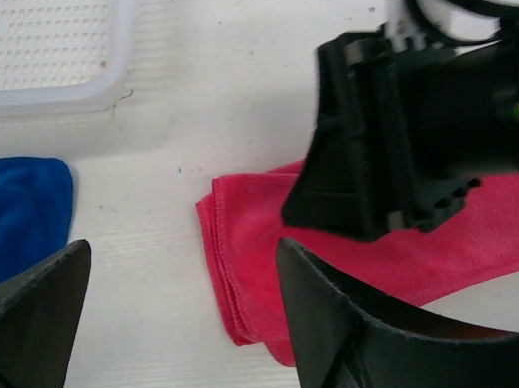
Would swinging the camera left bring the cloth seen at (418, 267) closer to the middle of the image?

no

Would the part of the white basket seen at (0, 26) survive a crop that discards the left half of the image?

no

